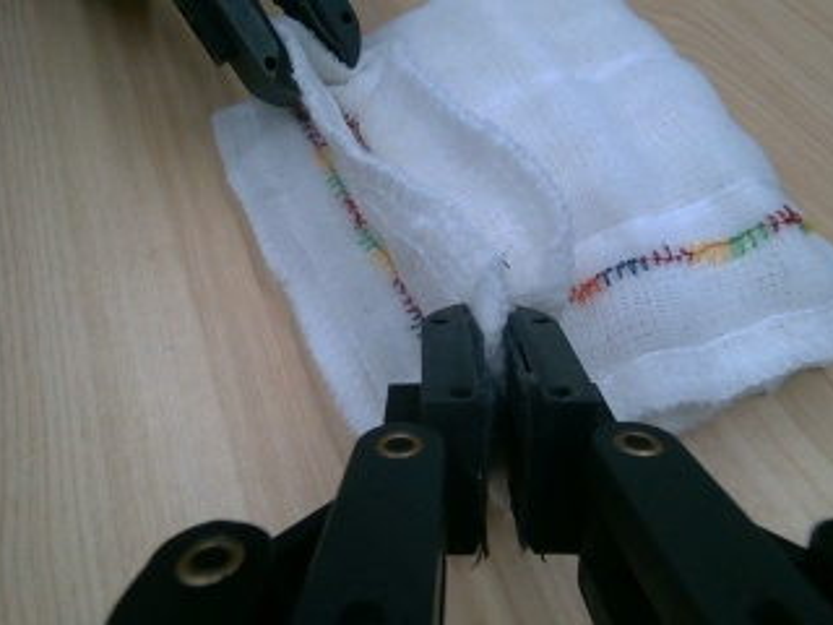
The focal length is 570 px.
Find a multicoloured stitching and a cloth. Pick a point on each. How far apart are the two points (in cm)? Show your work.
Multicoloured stitching: at (714, 253), depth ≈ 12.8 cm
Cloth: at (521, 165), depth ≈ 11.5 cm
Gap in the image plane ≈ 4.9 cm
Depth gap = 12.8 − 11.5 = 1.3 cm
Distance = √(gap in the image plane² + depth gap²) = √(4.9² + 1.3²) = 5.1 cm
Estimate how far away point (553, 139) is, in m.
0.130
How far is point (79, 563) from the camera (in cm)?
11.8
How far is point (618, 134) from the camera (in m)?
0.129
